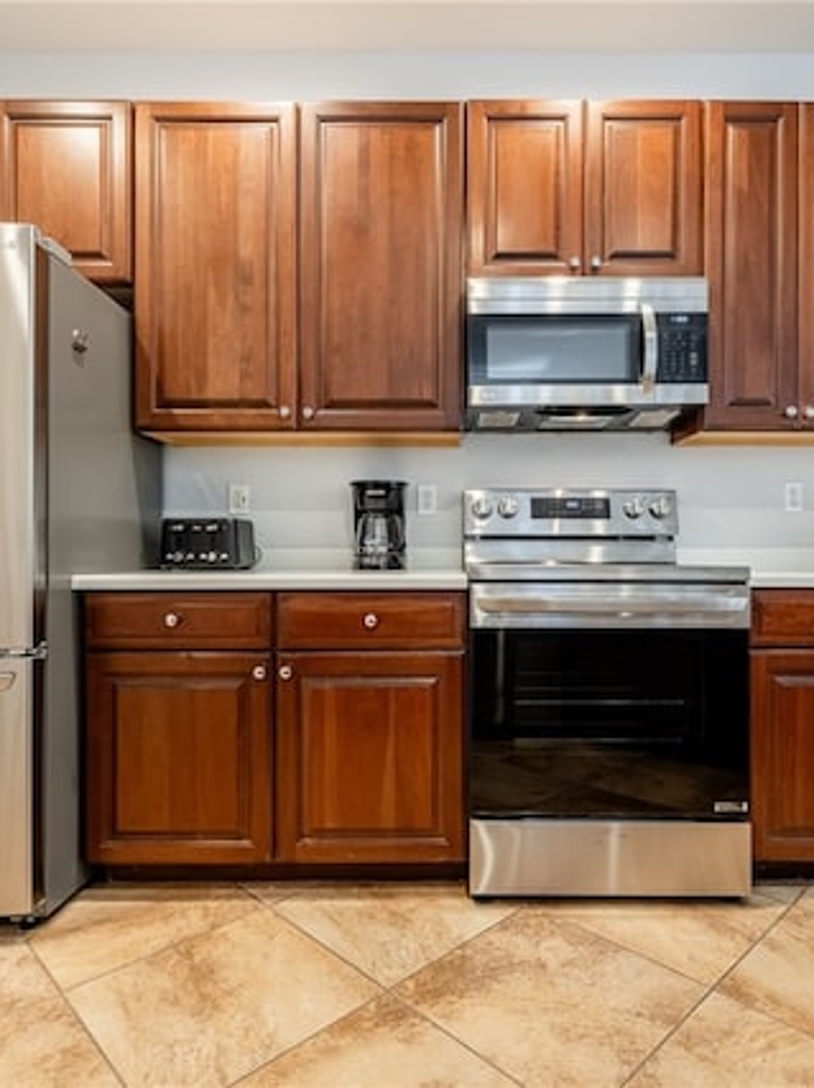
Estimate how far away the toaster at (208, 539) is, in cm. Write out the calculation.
Endpoints: (159, 542), (256, 543)
True span ≈ 32.8 cm
Span in the image = sqrt((256 - 159)^2 + (543 - 542)^2) = 97 px
Focal length ≈ 710 px
Distance = focal length * true span / span in the image = 710 * 32.8 / 97 = 240.1 cm
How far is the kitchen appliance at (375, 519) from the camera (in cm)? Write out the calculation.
Endpoints: (378, 480), (378, 570)
True span ≈ 31.3 cm
Span in the image = 570 - 480 = 90 px
Distance = focal length * true span / span in the image = 710 * 31.3 / 90 = 246.9 cm
